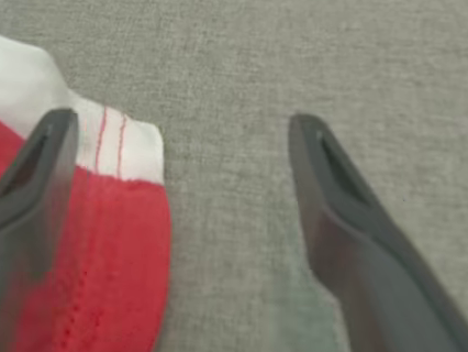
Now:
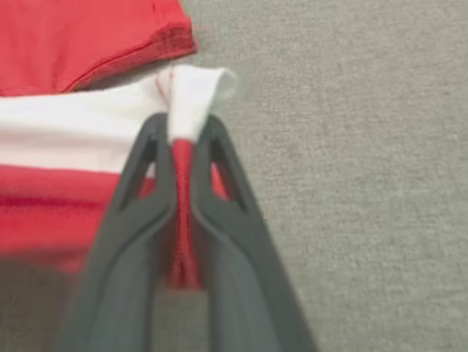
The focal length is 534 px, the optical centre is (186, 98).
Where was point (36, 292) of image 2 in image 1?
out of view
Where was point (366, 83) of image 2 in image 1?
out of view
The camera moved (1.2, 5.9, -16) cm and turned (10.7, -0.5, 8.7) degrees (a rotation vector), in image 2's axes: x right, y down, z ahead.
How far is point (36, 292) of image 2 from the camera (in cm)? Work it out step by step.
Match in image 1: out of view, so can't triangulate
Estimated depth: about 21.0 cm
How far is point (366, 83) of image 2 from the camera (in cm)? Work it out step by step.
Match in image 1: out of view, so can't triangulate
Estimated depth: about 25.9 cm
